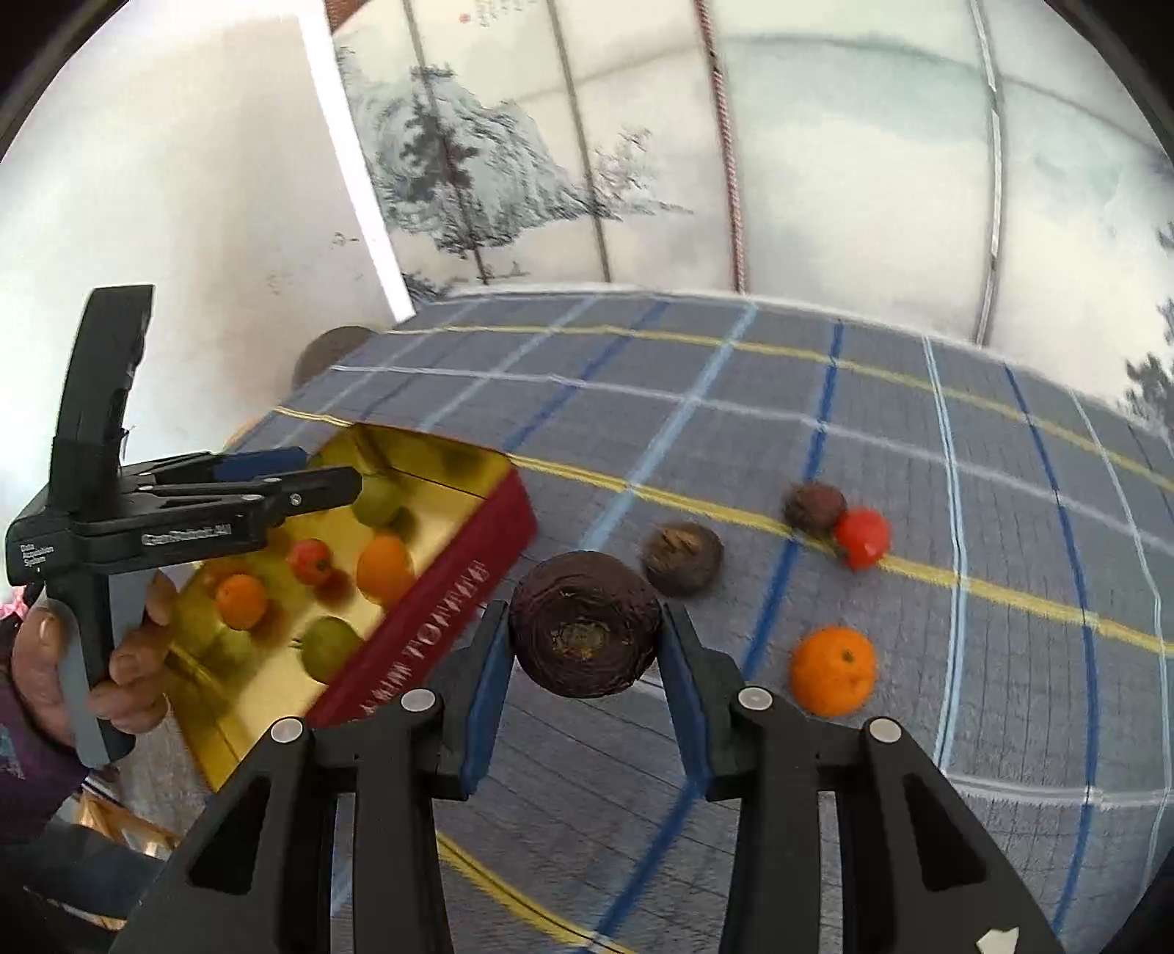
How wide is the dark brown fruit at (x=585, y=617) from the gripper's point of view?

Around 3.7 cm.

